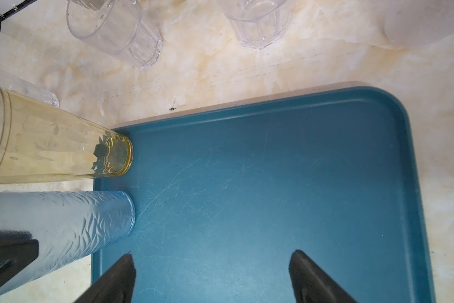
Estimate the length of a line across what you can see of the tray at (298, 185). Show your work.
Physical size ≈ 31.1 cm
Opposite edges: (135, 208), (422, 208)
Apparent size = 422 - 135 = 287 px
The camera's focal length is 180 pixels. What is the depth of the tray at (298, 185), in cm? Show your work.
Depth = focal length · physical size / apparent size = 180 · 31.1 / 287 = 19.5 cm
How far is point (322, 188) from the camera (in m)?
0.186
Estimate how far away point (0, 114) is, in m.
0.152
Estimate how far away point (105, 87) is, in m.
0.322
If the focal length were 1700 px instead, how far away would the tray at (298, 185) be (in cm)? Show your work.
Depth = focal length · physical size / apparent size = 1700 · 31.1 / 287 = 184.2 cm
